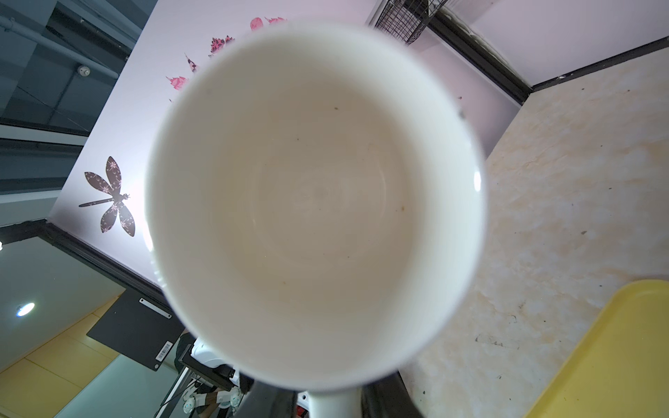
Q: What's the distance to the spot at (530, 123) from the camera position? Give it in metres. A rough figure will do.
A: approx. 0.55m
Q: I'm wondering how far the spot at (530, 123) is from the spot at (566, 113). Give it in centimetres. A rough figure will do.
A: approx. 7cm
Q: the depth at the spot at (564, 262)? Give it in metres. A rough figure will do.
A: approx. 0.34m
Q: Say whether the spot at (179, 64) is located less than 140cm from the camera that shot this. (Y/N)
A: Y
